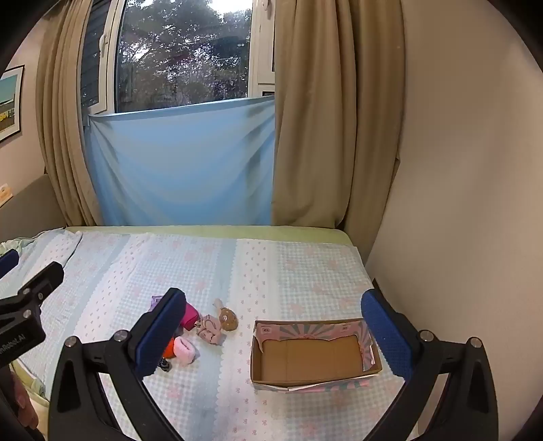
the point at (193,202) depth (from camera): 115.1 cm
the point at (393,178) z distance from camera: 83.6 cm
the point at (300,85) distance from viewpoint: 70.0 cm
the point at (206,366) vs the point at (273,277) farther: the point at (273,277)
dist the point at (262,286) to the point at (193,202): 70.5 cm
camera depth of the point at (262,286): 72.0 cm
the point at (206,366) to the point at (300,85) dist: 104.0 cm
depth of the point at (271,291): 70.0 cm
